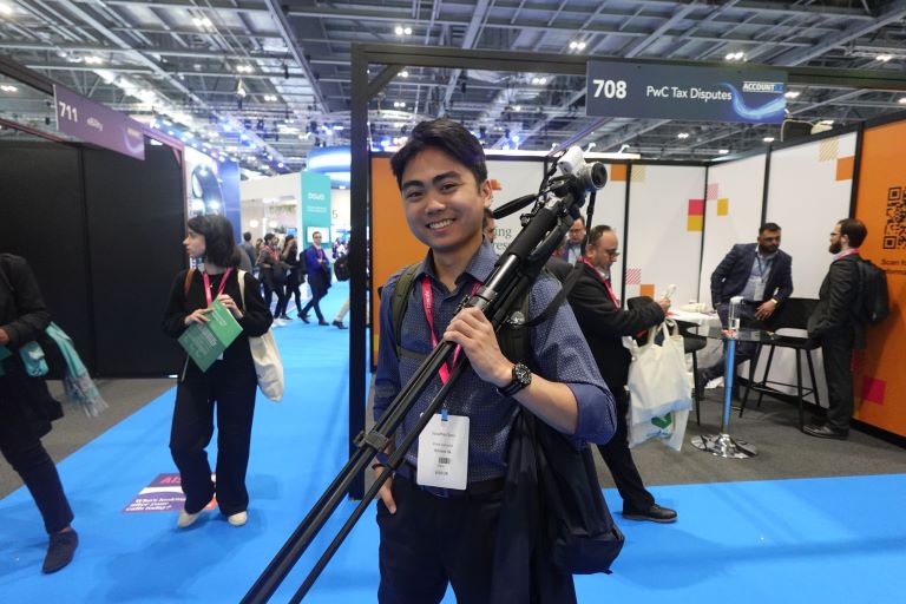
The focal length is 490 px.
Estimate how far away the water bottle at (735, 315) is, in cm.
360.5
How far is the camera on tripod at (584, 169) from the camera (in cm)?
91.4
